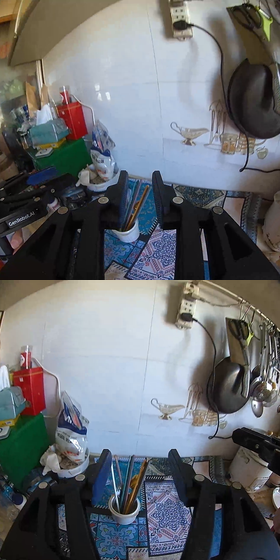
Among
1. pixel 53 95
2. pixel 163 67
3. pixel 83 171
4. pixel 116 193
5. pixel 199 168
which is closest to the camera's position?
pixel 116 193

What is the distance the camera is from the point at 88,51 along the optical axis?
47.8 centimetres

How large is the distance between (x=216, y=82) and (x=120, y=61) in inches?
13.49

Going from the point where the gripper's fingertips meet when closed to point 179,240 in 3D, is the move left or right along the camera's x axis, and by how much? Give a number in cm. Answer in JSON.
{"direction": "right", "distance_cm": 2.0}

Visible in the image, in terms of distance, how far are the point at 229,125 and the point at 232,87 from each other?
135mm

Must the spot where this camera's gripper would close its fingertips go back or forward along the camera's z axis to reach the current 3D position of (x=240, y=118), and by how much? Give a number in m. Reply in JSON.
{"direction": "forward", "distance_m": 0.142}

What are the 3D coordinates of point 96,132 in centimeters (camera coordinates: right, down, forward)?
(-17.5, -3.0, 51.4)

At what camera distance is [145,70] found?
411mm

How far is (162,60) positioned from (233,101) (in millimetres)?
248

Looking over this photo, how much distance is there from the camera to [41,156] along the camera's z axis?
0.49 metres

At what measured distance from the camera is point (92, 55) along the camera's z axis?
47.8 centimetres

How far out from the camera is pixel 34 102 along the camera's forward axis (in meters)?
0.66

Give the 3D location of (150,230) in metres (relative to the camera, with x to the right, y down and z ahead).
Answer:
(0.039, 0.335, 0.407)

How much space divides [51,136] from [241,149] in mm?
789

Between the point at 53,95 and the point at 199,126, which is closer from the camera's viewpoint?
the point at 199,126

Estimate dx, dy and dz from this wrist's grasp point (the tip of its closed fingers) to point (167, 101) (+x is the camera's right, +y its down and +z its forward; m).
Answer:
(0.092, -0.166, 0.297)

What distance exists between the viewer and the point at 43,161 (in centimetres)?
47.3

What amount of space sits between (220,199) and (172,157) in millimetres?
286

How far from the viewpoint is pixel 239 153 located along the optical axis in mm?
361

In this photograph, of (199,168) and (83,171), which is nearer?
(199,168)

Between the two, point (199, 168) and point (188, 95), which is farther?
point (199, 168)

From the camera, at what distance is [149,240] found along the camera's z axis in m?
0.37

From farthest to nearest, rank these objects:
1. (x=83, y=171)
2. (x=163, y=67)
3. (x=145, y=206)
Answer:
(x=83, y=171)
(x=145, y=206)
(x=163, y=67)

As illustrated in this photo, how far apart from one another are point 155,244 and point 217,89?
53.9cm

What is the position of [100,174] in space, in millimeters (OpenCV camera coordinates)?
(-177, 155, 569)

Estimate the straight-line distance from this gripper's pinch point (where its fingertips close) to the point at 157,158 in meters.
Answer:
0.42

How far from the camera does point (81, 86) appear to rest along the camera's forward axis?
0.58 m
